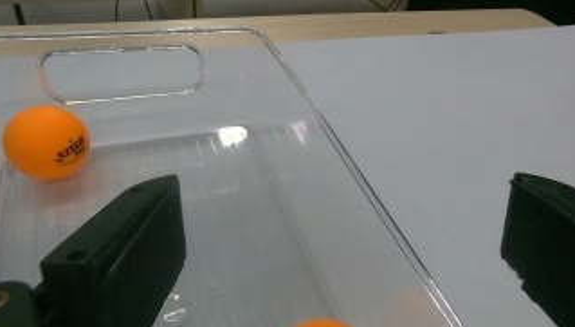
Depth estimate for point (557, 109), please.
The camera is 37.4 cm from point (557, 109).
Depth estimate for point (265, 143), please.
The camera is 28.0 cm from point (265, 143).
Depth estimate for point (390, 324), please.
The camera is 19.4 cm from point (390, 324).
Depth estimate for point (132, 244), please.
The camera is 7.0 cm from point (132, 244).
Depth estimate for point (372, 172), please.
The camera is 27.4 cm from point (372, 172).
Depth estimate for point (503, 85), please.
The camera is 39.1 cm from point (503, 85).
